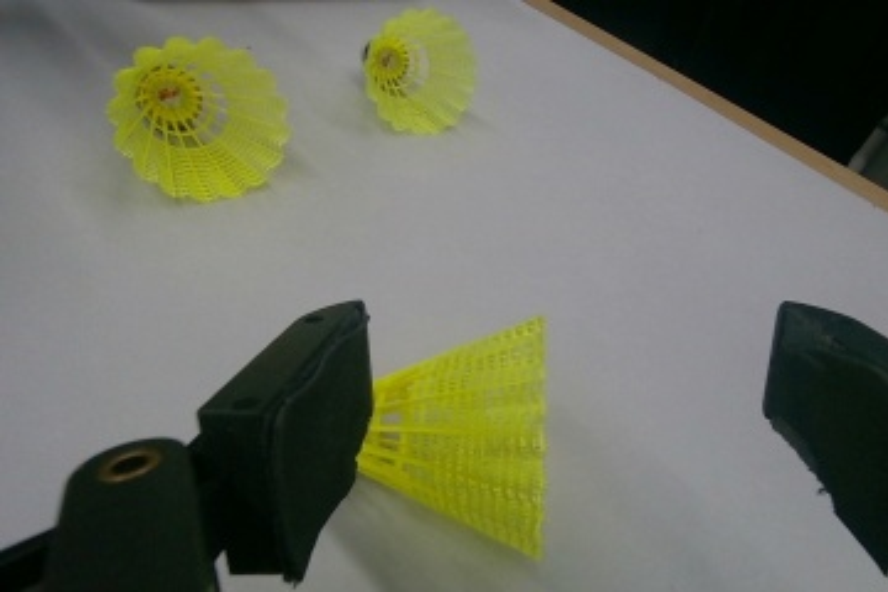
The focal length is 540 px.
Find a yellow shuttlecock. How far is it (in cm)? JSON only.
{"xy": [198, 104], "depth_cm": 24.7}
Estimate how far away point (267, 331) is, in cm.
18.8
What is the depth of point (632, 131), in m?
0.375
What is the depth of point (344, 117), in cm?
30.0
